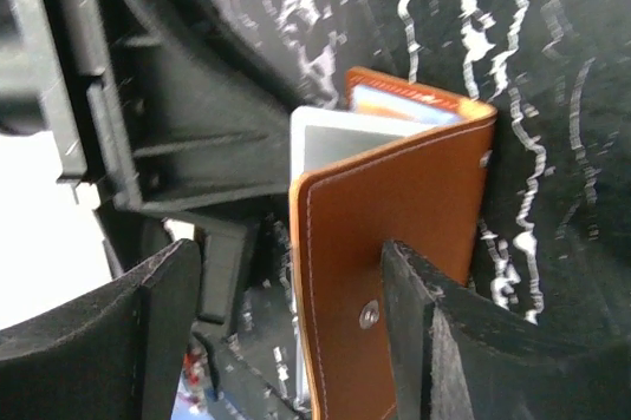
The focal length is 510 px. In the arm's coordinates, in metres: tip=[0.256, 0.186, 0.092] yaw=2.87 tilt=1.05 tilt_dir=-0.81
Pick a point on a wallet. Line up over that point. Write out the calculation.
Wallet: at (398, 192)
Spot straight below the gripper: (467, 188)
Offset right in the picture ≈ 0.016 m (as if seen from straight overhead; perspective puts the point's pixel left of the landing spot)
Offset up in the picture ≈ 0.017 m
Picture right, in the arm's axes = (cos(yaw), sin(yaw)) = (cos(2.87), sin(2.87)) = (-0.963, 0.268)
Picture up, in the arm's axes = (-sin(yaw), cos(yaw)) = (-0.268, -0.963)
Move = offset right × picture right + offset up × picture up = 0.016 × (-0.963, 0.268) + 0.017 × (-0.268, -0.963) = (-0.020, -0.012) m
Target = tip + move = (0.256, 0.186) + (-0.020, -0.012) = (0.236, 0.174) m
Distance to move = √((-0.020)² + (-0.012)²) = 0.023 m
Lined up before moving (within 0.02 m)? 0.023 ≥ 0.02, so no
